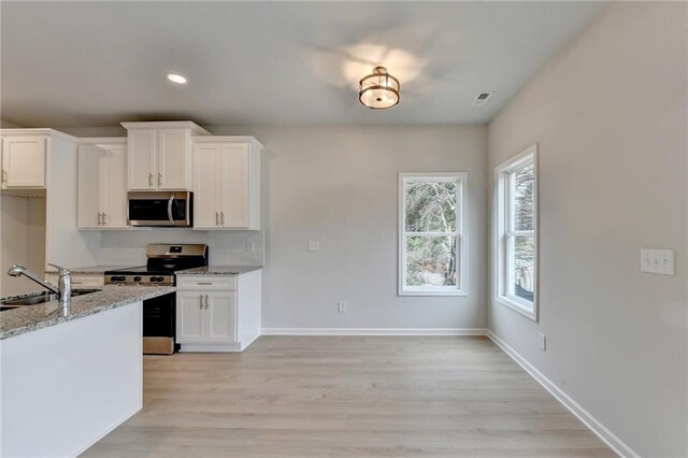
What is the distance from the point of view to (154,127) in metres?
3.58

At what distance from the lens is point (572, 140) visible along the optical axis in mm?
2295

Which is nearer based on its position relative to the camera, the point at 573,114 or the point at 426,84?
the point at 573,114

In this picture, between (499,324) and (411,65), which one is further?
(499,324)

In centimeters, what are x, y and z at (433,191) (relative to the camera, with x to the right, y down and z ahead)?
(117, -48, 411)

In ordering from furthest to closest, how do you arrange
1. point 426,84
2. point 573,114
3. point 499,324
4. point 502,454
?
point 499,324
point 426,84
point 573,114
point 502,454

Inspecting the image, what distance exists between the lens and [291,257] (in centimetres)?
404

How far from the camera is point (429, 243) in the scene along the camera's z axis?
4121 mm

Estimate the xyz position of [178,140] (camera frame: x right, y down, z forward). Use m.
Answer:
(-1.88, -1.01, 3.59)

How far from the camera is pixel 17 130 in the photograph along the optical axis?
11.2 feet

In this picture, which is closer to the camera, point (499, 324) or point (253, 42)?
point (253, 42)

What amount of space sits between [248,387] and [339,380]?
0.76 meters

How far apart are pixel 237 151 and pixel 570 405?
3860 mm

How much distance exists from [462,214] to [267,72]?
2.78m

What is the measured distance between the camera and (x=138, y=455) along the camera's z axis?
1.83 m

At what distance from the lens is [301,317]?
4.02 meters

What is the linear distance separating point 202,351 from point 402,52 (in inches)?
138

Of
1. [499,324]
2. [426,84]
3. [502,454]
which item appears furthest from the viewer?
[499,324]

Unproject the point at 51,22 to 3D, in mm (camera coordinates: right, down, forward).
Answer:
(-1955, -1381, 2105)

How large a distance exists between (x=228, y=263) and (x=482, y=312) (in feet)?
10.7

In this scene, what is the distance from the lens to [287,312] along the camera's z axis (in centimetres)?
403

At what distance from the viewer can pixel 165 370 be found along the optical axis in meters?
2.98

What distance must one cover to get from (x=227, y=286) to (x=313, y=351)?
46.0 inches
